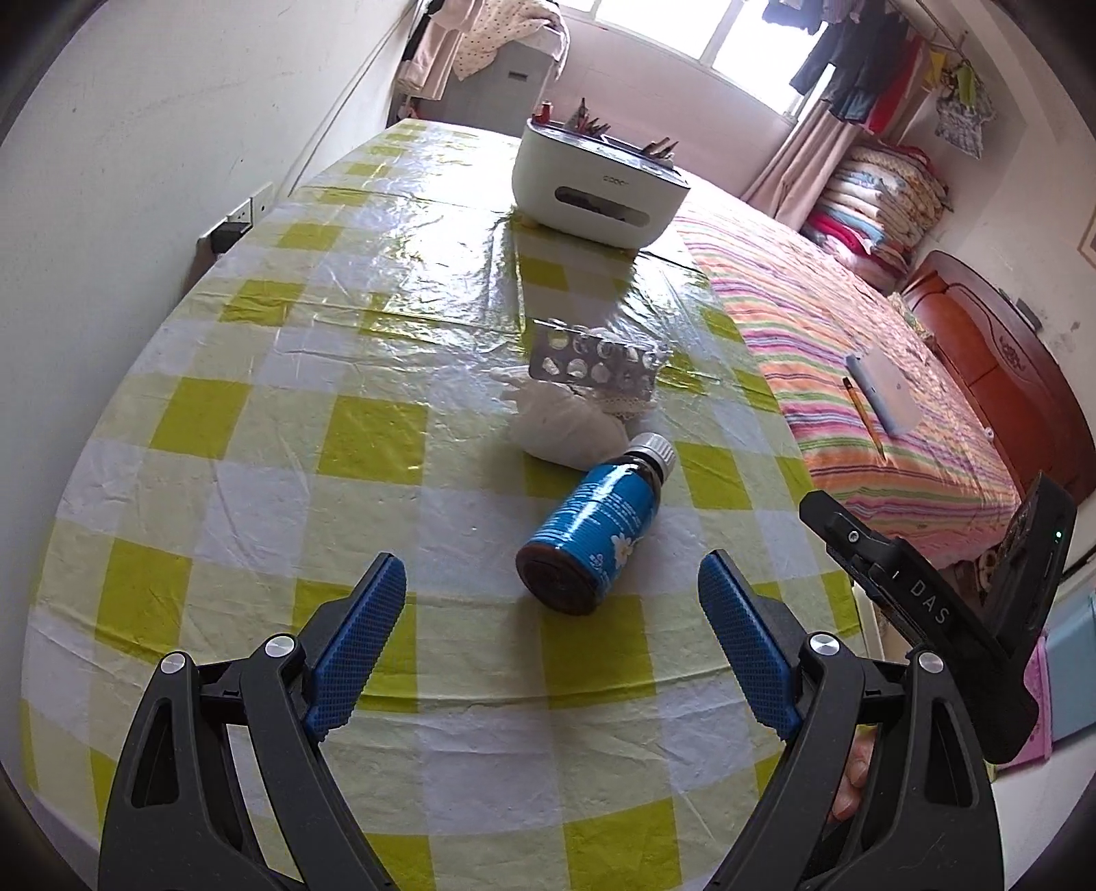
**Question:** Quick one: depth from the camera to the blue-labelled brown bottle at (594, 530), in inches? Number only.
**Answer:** 7.0

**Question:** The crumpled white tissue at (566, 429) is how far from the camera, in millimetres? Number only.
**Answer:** 232

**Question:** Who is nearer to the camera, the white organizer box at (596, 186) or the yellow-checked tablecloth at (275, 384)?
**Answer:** yellow-checked tablecloth

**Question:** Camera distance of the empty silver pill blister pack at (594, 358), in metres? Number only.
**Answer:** 0.245

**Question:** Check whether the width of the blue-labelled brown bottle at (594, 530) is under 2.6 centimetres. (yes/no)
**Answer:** no

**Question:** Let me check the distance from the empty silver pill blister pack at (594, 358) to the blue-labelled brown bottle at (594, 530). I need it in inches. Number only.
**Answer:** 4.3

